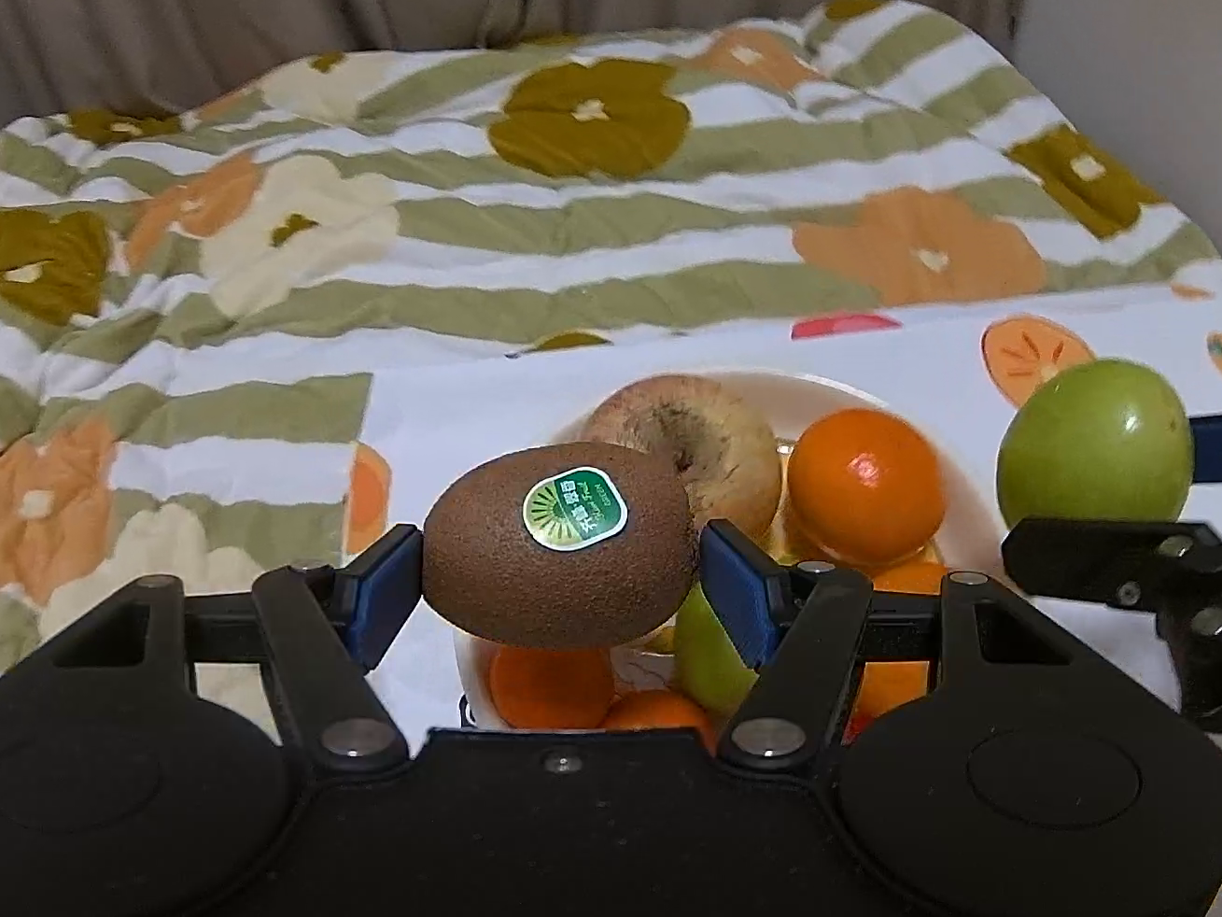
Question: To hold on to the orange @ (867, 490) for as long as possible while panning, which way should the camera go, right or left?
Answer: right

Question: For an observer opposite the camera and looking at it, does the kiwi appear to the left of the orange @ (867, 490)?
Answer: no

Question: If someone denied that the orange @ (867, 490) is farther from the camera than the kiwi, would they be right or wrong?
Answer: wrong

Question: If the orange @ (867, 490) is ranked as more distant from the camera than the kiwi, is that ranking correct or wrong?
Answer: correct

